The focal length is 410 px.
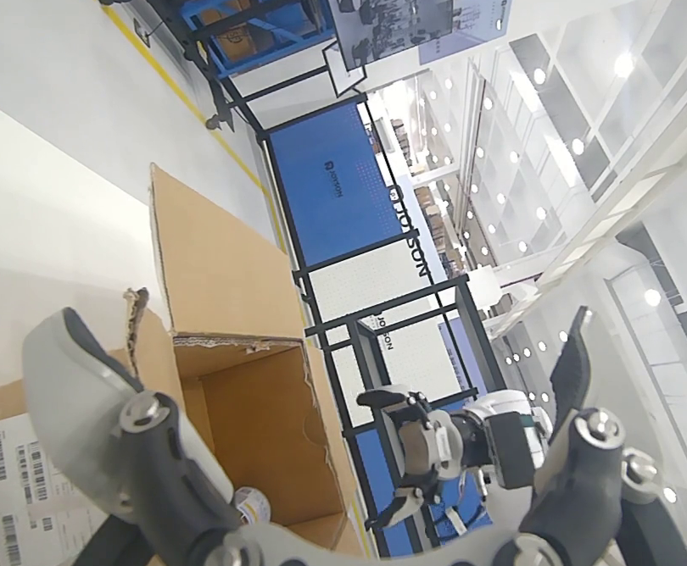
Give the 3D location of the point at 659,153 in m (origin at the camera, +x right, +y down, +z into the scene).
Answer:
(3.408, -1.410, 4.037)

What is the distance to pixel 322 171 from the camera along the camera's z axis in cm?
383.8

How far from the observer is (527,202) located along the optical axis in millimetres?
5101

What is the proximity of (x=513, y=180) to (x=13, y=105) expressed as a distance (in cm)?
507.4

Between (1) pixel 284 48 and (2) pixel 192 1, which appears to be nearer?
(2) pixel 192 1

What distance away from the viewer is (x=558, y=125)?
4.58 m

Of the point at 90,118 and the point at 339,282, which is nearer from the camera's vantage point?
the point at 90,118

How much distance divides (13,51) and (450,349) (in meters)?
2.98

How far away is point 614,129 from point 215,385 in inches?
209.11

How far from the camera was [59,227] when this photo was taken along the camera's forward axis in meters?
0.42

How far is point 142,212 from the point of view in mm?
580

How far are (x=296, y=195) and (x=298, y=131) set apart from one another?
0.68 m

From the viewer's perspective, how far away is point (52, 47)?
1561mm

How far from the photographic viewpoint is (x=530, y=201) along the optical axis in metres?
5.08

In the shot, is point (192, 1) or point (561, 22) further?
point (561, 22)

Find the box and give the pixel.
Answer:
[237, 365]

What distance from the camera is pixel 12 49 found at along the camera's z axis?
1351mm

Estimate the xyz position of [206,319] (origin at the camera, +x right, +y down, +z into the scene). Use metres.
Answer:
(-0.101, 0.027, 0.309)
